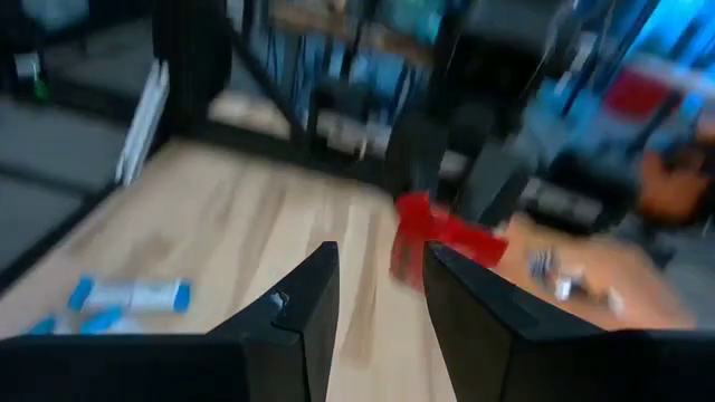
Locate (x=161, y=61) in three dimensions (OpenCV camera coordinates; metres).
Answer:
(-0.252, -0.176, 0.468)

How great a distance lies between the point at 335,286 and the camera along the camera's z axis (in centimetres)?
8.6

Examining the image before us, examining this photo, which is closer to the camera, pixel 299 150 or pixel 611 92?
pixel 299 150

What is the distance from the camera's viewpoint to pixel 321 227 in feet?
1.518

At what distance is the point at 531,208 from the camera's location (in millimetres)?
217

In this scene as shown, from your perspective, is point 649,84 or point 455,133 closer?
point 455,133

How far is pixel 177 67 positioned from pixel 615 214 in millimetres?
499

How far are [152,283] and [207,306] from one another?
53mm

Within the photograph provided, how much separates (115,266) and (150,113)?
21.1 centimetres

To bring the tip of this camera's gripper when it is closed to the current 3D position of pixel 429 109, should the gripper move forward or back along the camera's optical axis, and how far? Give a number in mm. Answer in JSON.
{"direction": "forward", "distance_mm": 97}

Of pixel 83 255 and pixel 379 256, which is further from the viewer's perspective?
pixel 379 256

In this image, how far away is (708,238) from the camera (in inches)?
94.52

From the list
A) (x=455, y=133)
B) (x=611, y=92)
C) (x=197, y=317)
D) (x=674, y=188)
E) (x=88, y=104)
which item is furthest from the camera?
(x=611, y=92)

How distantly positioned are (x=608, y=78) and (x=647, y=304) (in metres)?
4.254

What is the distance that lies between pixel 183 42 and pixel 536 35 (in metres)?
0.431

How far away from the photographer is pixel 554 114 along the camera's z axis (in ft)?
12.574

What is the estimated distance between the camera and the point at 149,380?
3.6cm

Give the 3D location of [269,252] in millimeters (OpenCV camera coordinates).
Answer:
(-96, 62, 407)

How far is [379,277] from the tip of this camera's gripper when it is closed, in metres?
0.318

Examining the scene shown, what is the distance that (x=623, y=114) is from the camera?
367.6 centimetres

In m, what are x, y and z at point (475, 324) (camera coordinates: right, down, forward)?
(0.025, 0.027, 0.077)

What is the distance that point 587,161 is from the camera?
0.194m

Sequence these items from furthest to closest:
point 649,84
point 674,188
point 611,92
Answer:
point 611,92
point 649,84
point 674,188

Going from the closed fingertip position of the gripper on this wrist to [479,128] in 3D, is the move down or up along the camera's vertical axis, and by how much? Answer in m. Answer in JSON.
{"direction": "up", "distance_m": 0.057}

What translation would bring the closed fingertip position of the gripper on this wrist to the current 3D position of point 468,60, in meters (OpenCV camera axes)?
(0.050, -0.091, 0.084)

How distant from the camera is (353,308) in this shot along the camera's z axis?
37.5cm

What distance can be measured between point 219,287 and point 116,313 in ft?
0.285
